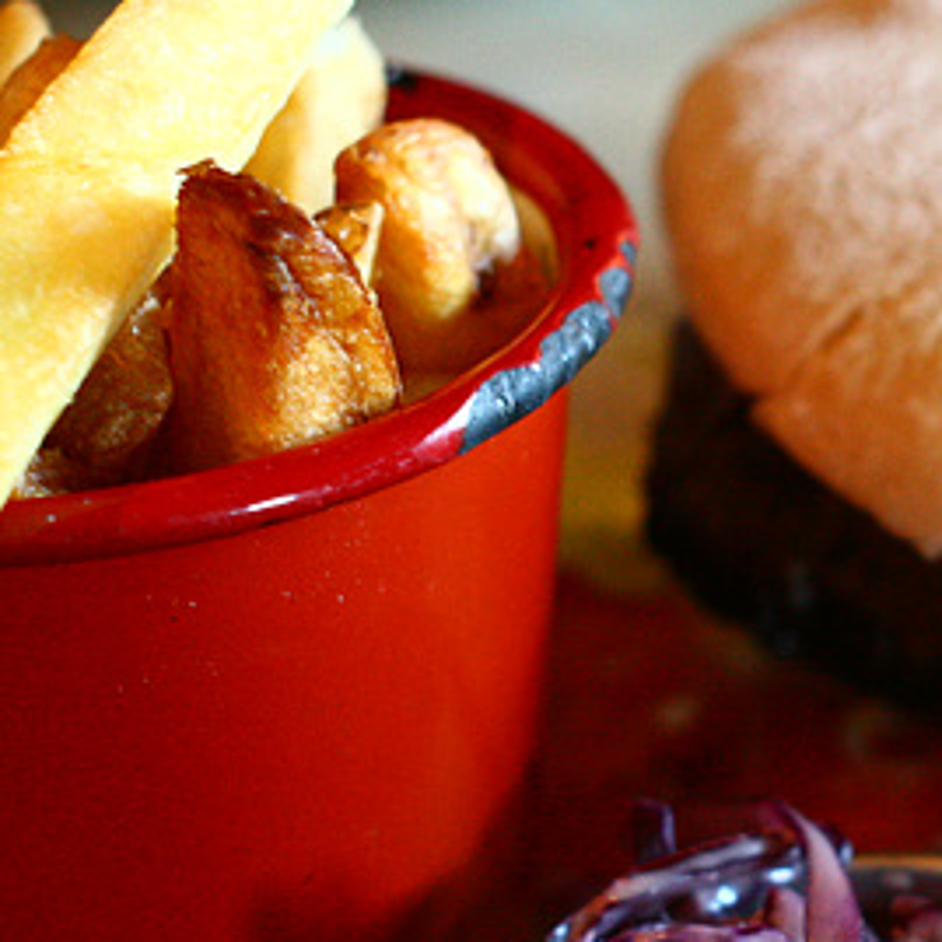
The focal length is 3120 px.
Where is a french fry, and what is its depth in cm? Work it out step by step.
Pixel: (264, 327)
Opposite edges: (232, 173), (292, 446)
Span in pixels = √((292 - 232)² + (446 - 173)²) = 280 px
True span ≈ 2.0 cm
Depth = focal length · true span / span in pixels = 3120 · 2.0 / 280 = 22.3 cm
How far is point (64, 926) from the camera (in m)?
0.237
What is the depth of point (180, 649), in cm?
23.0
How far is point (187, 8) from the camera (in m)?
0.230
